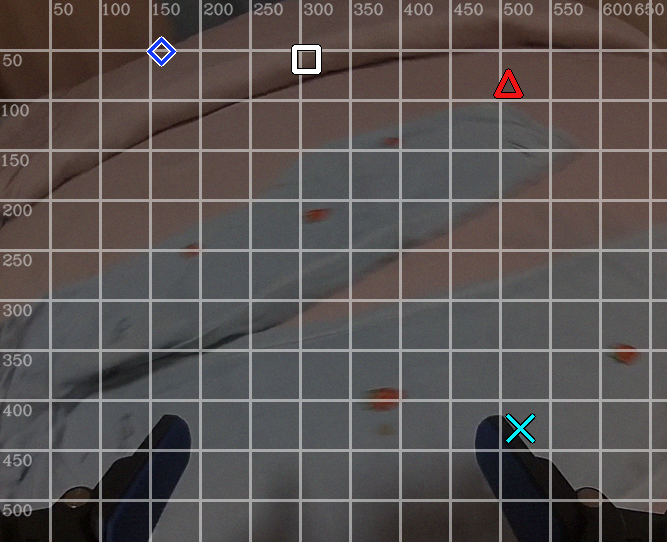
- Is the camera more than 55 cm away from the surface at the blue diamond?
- Yes
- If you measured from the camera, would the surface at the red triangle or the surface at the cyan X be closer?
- The surface at the cyan X
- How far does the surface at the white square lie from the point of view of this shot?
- 56.8 cm
